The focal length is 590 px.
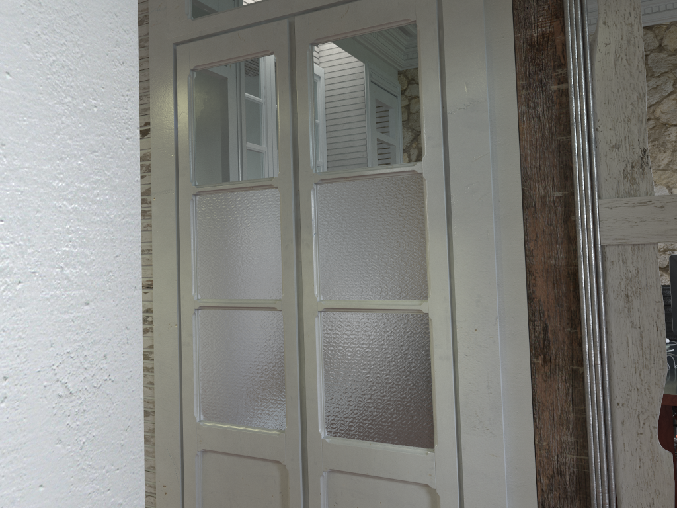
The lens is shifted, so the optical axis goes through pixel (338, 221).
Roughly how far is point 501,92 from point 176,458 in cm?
167

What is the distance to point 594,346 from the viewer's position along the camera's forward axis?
4.93ft

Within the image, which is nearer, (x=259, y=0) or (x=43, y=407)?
(x=43, y=407)

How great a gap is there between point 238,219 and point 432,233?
28.0 inches

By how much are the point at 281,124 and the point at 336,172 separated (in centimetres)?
27

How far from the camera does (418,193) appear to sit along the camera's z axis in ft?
5.74

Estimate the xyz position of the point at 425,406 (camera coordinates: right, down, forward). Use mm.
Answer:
(255, 543, 1716)

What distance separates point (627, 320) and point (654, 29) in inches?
131

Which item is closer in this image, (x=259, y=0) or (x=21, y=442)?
(x=21, y=442)

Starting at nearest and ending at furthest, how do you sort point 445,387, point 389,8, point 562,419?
point 562,419 < point 445,387 < point 389,8

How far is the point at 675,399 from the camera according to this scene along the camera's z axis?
2.10 m

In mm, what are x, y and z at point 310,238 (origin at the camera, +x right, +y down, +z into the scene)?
(-91, 56, 1896)

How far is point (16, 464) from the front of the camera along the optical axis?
0.29m

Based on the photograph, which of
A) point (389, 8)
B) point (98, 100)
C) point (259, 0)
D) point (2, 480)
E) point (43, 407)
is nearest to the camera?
point (2, 480)

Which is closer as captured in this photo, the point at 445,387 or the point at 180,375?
the point at 445,387

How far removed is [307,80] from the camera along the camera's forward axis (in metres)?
1.92

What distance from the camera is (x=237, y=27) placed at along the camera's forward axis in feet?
6.78

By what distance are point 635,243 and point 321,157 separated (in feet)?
3.11

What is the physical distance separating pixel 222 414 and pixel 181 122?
41.8 inches

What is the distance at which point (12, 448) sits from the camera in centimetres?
29

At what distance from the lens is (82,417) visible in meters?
0.32

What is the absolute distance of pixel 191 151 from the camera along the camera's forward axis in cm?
215

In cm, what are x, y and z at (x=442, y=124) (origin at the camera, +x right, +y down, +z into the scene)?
(31, -28, 172)
